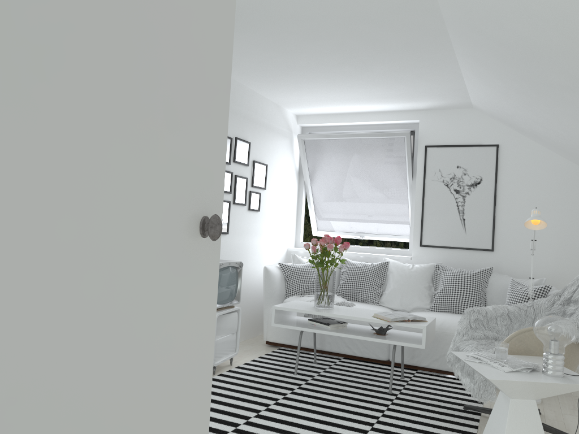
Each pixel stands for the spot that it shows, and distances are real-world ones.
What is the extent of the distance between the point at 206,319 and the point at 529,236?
4.76 m

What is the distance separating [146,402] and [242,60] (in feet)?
12.3

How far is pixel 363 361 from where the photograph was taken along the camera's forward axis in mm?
4460

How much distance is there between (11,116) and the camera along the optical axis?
50cm

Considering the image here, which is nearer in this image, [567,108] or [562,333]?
[562,333]

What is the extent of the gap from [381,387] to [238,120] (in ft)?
8.75

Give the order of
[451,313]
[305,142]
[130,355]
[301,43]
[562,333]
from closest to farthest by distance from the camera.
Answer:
[130,355], [562,333], [301,43], [451,313], [305,142]

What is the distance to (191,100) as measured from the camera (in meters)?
0.73

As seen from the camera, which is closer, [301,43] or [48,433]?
[48,433]

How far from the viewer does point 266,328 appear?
190 inches

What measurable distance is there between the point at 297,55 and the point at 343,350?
2551 mm

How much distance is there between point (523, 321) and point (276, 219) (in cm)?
287

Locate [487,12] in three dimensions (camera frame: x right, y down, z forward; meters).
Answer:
(1.02, -1.06, 2.59)

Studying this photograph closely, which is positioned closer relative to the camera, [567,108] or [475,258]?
[567,108]

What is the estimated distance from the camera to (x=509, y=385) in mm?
2283

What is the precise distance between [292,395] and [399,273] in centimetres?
193

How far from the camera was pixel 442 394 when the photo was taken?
12.0 ft

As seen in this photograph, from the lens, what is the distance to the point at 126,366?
646mm

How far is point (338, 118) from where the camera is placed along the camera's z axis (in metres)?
5.75

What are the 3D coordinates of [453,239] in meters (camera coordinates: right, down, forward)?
(1.68, 0.24, 5.15)

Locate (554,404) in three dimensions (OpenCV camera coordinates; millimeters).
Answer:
(1890, 1338, 3578)

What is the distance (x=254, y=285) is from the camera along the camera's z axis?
5159mm

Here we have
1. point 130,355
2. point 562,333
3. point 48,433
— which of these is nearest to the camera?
point 48,433
